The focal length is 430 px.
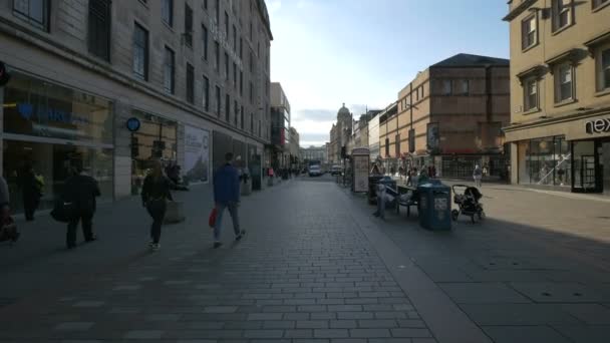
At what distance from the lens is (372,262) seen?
689 cm

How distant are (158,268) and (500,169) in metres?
48.2

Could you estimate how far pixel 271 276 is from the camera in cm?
606

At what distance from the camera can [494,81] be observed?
164ft

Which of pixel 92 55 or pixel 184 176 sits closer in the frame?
pixel 92 55

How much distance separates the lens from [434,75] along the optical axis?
50812 millimetres

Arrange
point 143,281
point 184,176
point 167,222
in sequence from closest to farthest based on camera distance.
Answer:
point 143,281 < point 167,222 < point 184,176

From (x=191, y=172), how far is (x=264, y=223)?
16385 mm

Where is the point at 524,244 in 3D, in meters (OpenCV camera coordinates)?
(4.25, 1.41, 8.27)

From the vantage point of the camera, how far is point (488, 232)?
9859mm

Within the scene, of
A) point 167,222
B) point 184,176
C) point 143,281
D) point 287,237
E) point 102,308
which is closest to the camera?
point 102,308

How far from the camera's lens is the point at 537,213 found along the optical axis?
13.6m

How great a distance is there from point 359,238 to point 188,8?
73.3 ft

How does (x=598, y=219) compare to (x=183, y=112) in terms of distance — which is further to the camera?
(x=183, y=112)

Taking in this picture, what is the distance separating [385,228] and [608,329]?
21.9 feet

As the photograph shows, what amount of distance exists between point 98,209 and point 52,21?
614 cm

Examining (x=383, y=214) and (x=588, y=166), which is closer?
(x=383, y=214)

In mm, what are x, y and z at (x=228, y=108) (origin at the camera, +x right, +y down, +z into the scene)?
(-6777, -5537, 37625)

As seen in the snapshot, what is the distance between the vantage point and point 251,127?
50344 millimetres

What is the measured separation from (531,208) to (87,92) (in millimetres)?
16282

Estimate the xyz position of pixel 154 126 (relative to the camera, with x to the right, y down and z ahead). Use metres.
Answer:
(-7.49, -2.21, 21.14)

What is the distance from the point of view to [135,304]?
4832mm

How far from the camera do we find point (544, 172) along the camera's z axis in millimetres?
25031
